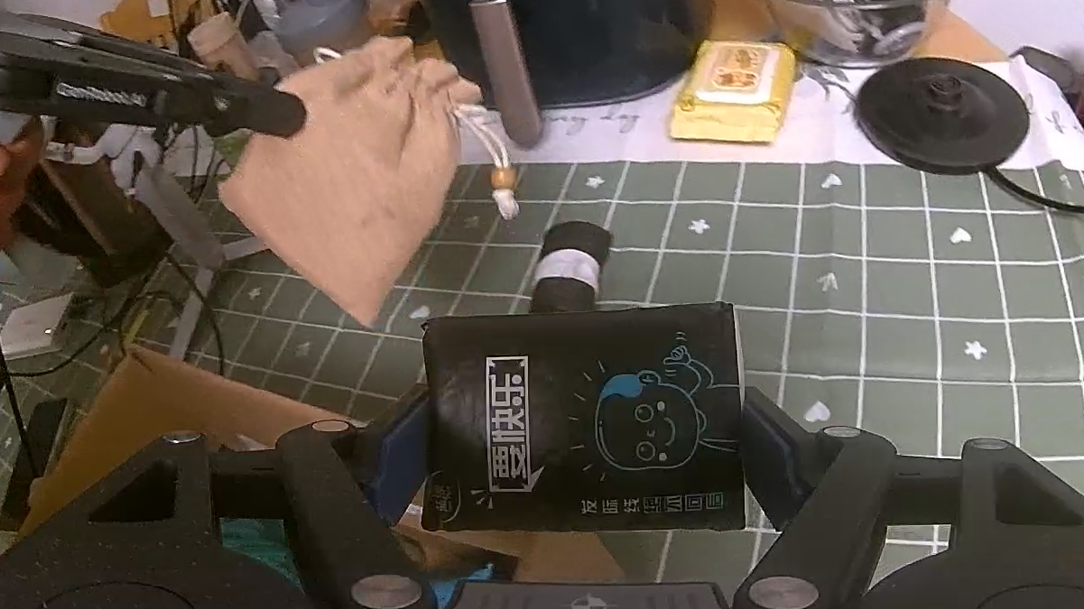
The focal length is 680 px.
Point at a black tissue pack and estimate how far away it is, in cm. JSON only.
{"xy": [585, 418], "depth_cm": 12.5}
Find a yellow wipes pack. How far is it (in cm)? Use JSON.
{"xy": [736, 88], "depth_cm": 53.6}
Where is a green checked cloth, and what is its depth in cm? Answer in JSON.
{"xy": [867, 278], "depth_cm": 41.9}
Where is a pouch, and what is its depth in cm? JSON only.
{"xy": [352, 173], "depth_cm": 27.0}
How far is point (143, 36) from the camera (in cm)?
126.1
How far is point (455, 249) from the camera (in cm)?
54.1
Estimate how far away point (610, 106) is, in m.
0.62
